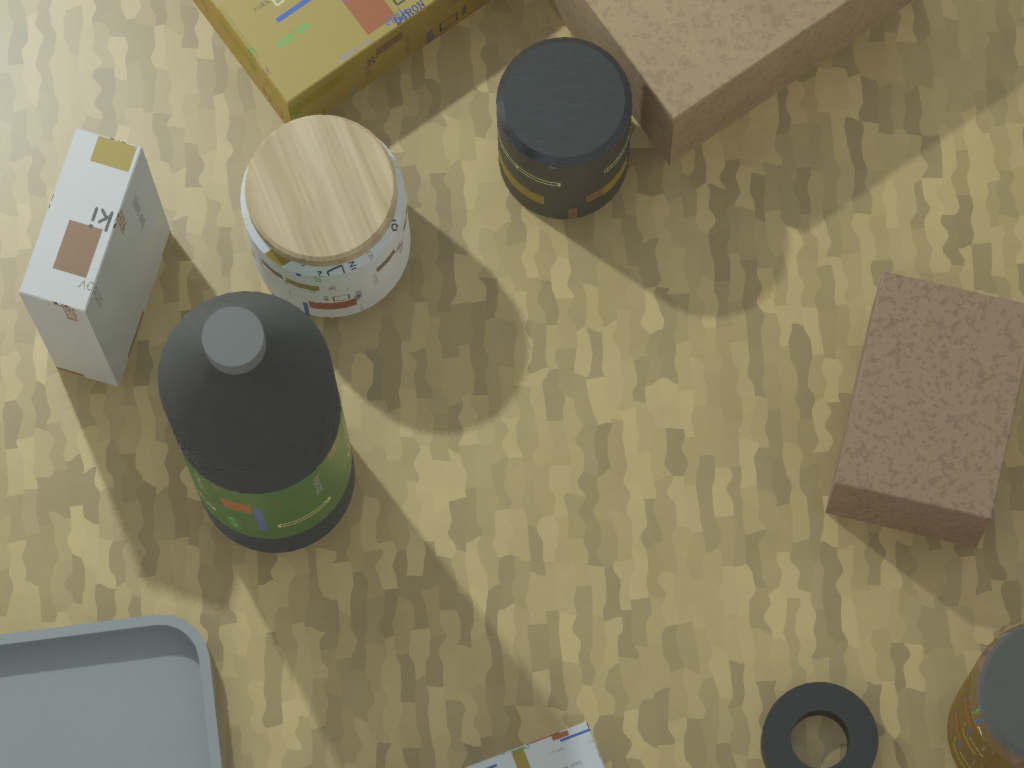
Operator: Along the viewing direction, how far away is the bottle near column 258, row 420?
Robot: around 6.4 feet
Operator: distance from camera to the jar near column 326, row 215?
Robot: around 6.9 feet
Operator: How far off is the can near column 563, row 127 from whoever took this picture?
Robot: around 7.0 feet
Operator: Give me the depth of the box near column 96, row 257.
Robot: around 6.8 feet
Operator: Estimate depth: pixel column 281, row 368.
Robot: around 6.3 feet
